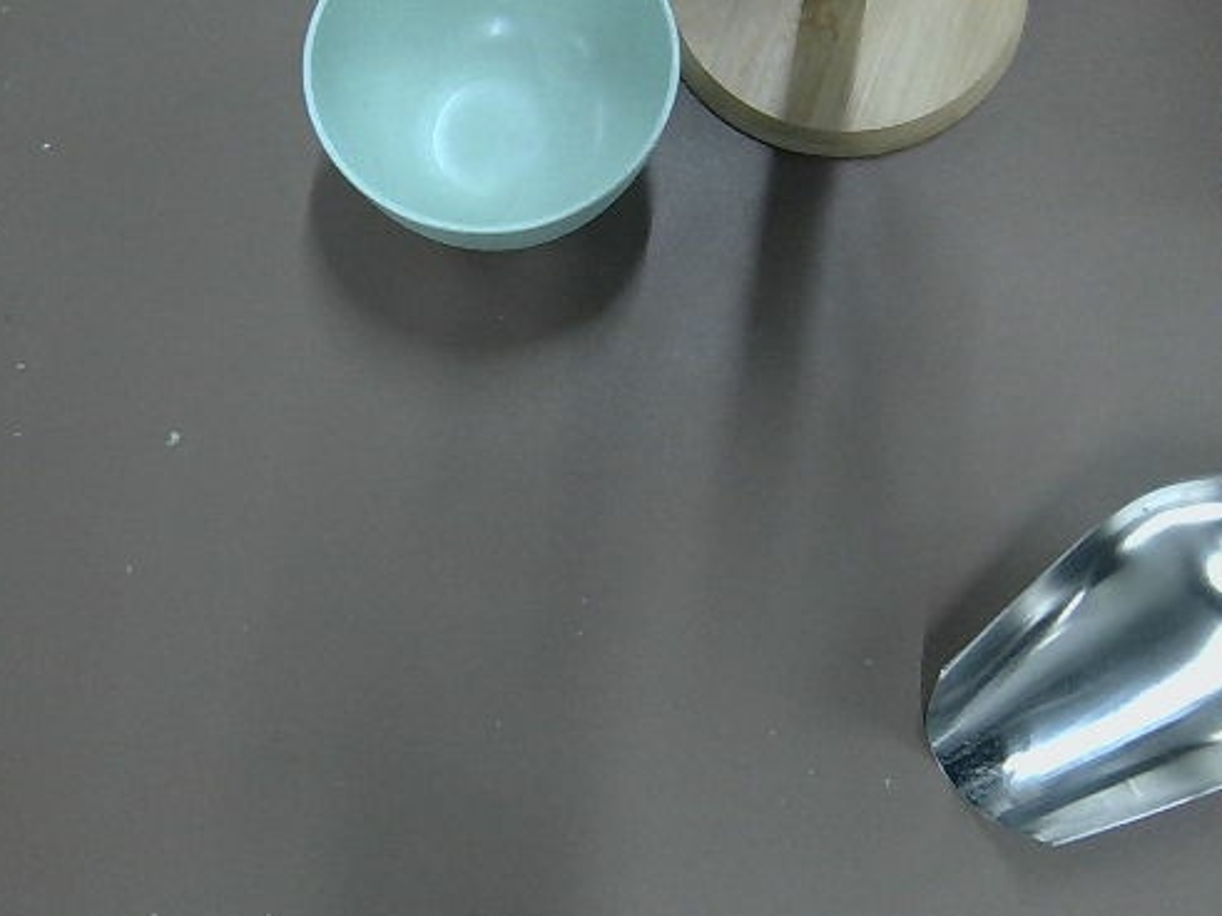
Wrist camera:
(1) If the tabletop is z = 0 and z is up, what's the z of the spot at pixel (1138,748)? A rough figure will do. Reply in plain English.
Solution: Its height is 23 mm.
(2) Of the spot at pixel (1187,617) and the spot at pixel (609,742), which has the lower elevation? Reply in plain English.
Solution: It's the spot at pixel (609,742).
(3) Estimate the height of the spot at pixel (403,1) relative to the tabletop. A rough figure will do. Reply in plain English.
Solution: Its height is 38 mm.
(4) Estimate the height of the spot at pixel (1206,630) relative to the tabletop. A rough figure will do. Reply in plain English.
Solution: Its height is 25 mm.
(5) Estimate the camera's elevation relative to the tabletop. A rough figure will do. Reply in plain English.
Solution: It's 425 mm up.
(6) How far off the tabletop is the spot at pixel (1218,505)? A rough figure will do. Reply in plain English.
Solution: It's 35 mm up.
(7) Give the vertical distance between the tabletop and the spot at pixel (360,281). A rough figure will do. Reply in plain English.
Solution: Its height is 0 mm.
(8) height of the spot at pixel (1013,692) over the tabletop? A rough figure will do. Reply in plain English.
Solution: It's 21 mm up.
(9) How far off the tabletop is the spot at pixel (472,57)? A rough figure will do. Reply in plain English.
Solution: It's 16 mm up.
